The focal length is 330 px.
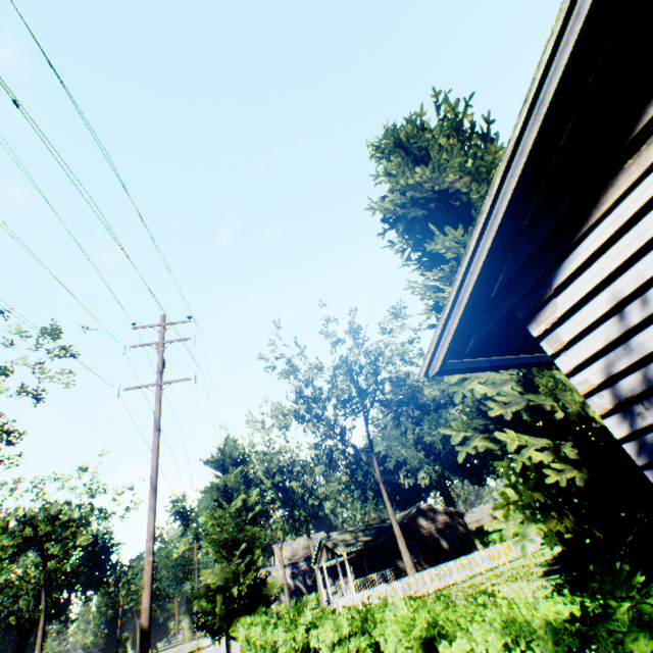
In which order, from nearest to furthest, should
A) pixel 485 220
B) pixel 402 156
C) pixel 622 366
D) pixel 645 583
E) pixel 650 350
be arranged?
pixel 650 350 < pixel 622 366 < pixel 485 220 < pixel 645 583 < pixel 402 156

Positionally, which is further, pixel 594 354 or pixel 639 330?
pixel 594 354

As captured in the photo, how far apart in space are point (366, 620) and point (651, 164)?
269 inches

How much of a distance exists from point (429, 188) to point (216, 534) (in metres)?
29.1

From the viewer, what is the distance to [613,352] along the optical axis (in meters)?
2.96

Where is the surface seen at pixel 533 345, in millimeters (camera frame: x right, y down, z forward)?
(3102, 283, 4902)

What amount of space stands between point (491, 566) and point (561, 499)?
89.4 feet

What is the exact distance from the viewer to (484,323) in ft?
14.1

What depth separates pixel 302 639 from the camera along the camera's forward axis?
739 centimetres

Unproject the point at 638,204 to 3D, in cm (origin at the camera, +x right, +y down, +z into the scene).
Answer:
(266, -104, 278)

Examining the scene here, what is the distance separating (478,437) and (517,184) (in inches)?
329

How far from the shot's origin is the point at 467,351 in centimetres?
455

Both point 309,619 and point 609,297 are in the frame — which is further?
point 309,619

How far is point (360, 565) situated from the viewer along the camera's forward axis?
3947 cm

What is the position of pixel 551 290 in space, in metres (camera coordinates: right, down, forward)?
(2.39, -0.39, 3.47)

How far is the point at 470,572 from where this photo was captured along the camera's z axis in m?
25.2

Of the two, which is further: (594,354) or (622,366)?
(594,354)

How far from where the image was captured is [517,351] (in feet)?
16.2

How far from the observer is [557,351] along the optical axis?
342 centimetres

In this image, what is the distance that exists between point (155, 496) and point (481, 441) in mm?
9207

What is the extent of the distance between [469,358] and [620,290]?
6.64 ft

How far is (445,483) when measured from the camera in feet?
151

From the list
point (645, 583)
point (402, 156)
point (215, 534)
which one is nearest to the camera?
point (645, 583)
